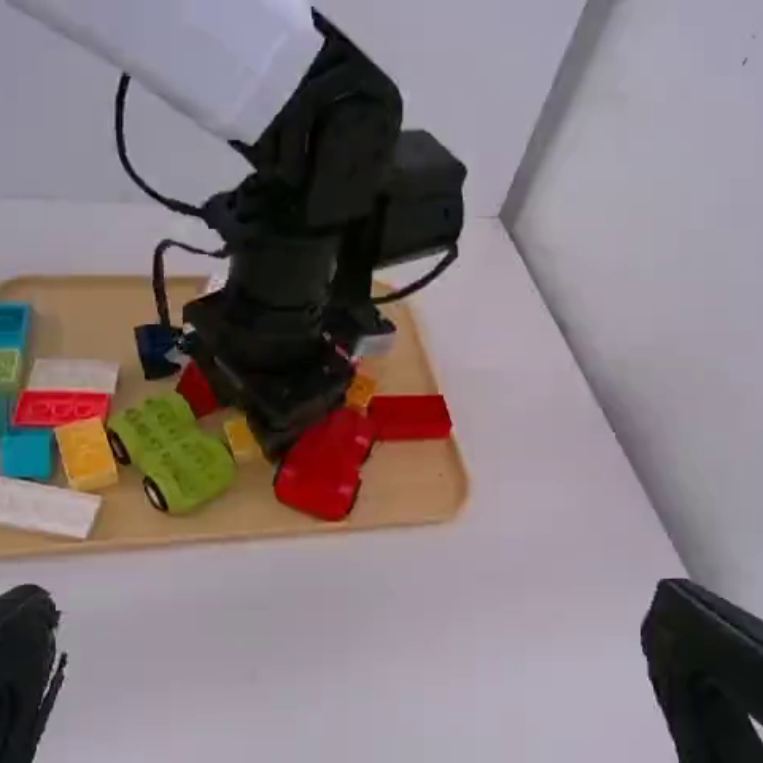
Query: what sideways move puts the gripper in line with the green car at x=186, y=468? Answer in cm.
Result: left: 11.8
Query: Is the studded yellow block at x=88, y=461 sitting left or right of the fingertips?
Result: left
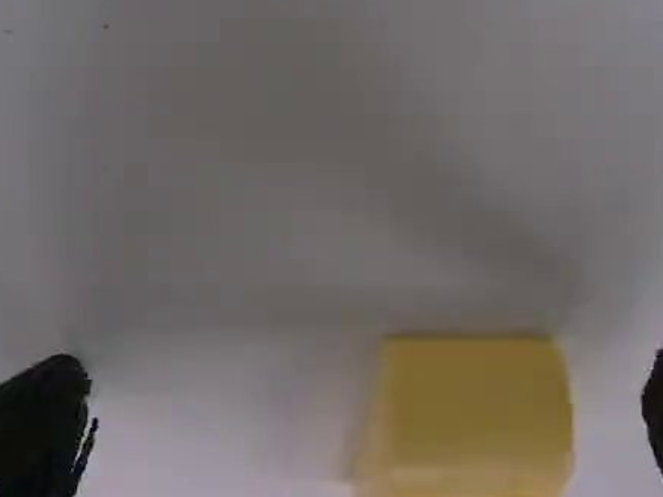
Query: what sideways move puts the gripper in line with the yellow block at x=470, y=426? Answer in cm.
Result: right: 1.6
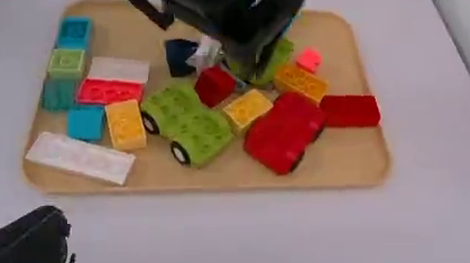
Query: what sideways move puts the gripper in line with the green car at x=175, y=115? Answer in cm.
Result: left: 10.7
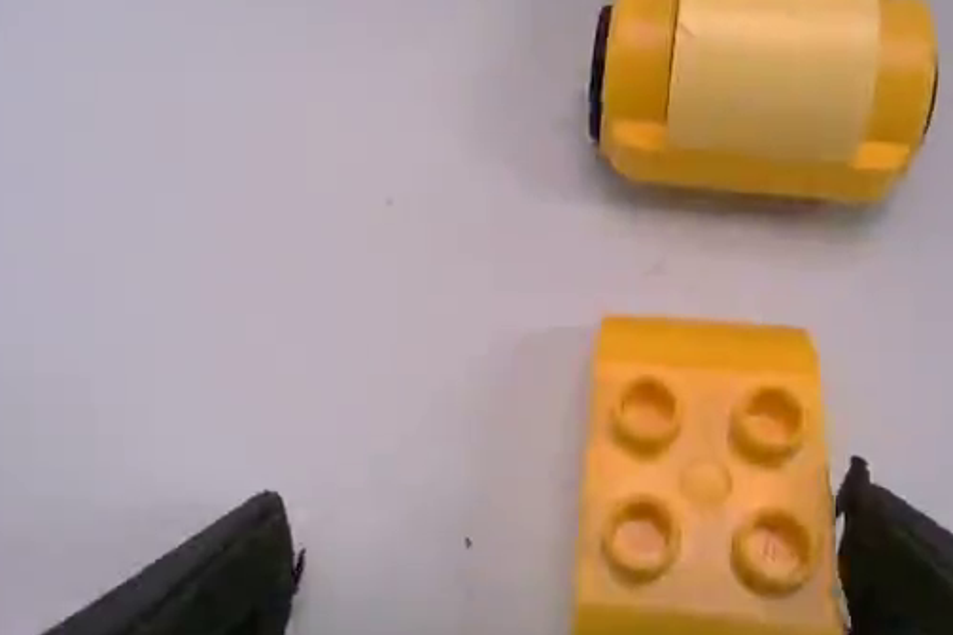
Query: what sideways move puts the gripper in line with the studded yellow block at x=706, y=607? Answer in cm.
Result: right: 1.6
